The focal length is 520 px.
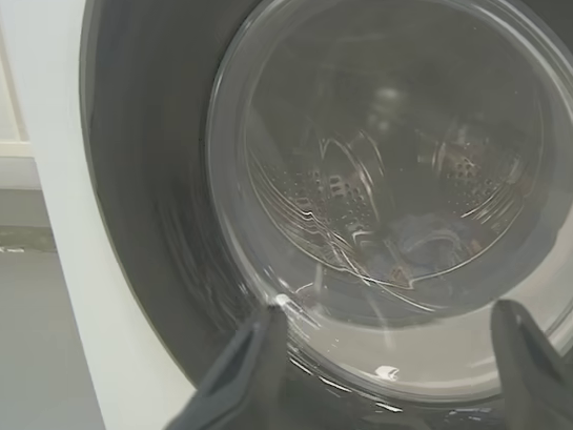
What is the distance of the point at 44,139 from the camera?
0.443 metres

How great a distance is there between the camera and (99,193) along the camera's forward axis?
43.0 centimetres

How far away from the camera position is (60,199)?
18.20 inches

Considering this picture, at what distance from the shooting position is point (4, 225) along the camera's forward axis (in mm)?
1182

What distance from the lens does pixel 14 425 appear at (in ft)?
2.608

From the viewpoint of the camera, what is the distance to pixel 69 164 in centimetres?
44.6
